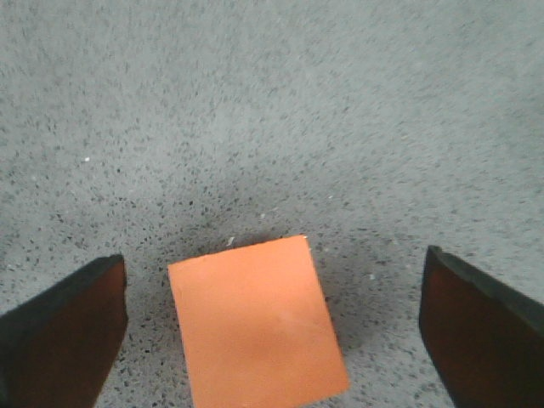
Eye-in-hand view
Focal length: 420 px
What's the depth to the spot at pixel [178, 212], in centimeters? 23.8 centimeters.
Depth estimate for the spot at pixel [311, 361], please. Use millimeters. 159 millimeters.
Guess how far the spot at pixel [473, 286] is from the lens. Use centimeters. 8.0 centimeters.
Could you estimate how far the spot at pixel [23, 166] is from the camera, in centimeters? 23.5 centimeters.
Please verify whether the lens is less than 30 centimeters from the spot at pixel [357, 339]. Yes.
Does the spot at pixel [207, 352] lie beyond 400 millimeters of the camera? No.
